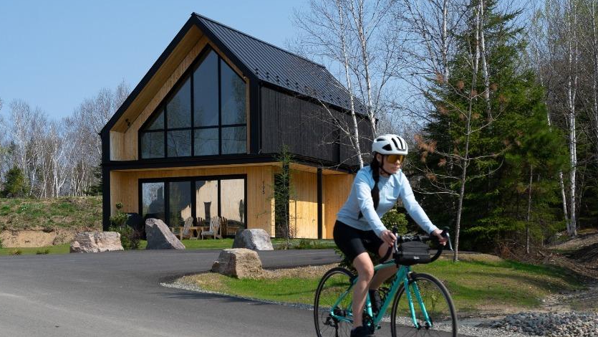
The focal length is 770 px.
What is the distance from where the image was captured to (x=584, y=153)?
1500 inches

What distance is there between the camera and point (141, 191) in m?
33.3

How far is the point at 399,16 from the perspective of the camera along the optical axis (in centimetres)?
2424

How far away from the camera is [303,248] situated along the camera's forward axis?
24815mm

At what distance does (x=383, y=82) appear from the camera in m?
24.9

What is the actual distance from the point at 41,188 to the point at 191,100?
41.8 metres

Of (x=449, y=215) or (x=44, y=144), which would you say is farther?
(x=44, y=144)

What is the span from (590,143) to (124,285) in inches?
879

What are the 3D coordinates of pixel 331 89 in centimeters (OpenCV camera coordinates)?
(149, -359, 3536)

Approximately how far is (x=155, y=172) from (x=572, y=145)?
17.9 m

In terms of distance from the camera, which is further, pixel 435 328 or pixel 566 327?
pixel 566 327

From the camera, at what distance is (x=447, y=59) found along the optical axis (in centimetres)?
2376

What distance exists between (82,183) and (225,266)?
59.6 metres

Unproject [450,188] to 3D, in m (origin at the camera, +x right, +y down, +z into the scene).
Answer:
(4.12, 0.56, 21.26)

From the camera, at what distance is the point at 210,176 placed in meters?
32.0

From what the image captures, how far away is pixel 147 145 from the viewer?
1309 inches

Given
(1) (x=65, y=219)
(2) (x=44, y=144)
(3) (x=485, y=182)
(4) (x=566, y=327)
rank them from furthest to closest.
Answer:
(2) (x=44, y=144) → (1) (x=65, y=219) → (3) (x=485, y=182) → (4) (x=566, y=327)

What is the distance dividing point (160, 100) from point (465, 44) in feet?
48.5

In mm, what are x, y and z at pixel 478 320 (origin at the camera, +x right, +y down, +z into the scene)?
(2301, 1962, 10099)

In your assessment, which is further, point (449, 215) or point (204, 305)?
point (449, 215)

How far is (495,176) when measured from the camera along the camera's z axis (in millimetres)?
22120

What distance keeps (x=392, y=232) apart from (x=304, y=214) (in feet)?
92.1

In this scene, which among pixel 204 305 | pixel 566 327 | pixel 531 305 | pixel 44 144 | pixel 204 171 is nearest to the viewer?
pixel 566 327
